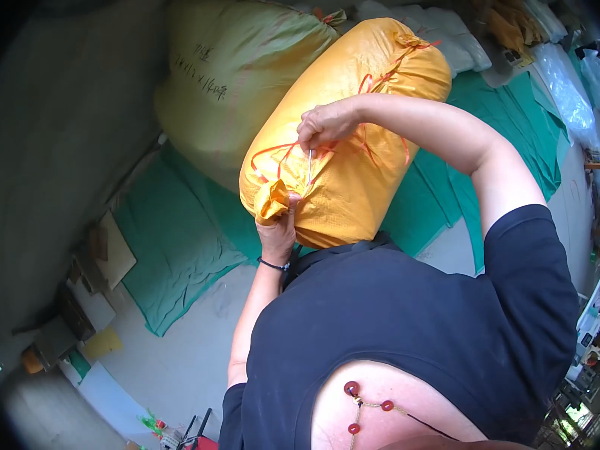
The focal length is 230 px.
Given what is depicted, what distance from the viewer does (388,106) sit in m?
0.267

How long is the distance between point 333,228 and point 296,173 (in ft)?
0.403

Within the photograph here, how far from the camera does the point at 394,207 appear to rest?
1298mm

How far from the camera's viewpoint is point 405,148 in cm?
43.1

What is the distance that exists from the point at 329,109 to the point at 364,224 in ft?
0.783

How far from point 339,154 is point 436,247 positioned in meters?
1.234

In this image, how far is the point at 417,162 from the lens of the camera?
122.9 cm

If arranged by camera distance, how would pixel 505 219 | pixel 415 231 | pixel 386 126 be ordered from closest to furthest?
pixel 505 219 < pixel 386 126 < pixel 415 231

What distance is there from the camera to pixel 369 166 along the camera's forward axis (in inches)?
16.85

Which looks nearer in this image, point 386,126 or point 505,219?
point 505,219

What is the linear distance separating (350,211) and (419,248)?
1.116 m

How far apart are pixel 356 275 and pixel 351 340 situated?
0.233ft

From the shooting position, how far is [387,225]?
4.279ft

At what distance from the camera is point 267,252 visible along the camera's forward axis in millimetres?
366

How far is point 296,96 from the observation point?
441 millimetres

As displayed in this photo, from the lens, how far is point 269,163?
0.403 metres

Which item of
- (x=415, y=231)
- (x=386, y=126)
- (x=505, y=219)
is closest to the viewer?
(x=505, y=219)

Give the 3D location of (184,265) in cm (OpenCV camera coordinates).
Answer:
(-76.2, 26.3, 136.8)

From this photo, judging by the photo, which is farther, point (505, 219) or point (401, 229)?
point (401, 229)

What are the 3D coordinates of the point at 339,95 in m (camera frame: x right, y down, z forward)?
(0.077, -0.263, 0.409)

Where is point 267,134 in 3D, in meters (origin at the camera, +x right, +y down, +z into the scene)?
(-0.067, -0.181, 0.435)

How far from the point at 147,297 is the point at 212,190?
0.989m

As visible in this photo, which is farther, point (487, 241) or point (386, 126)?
point (386, 126)
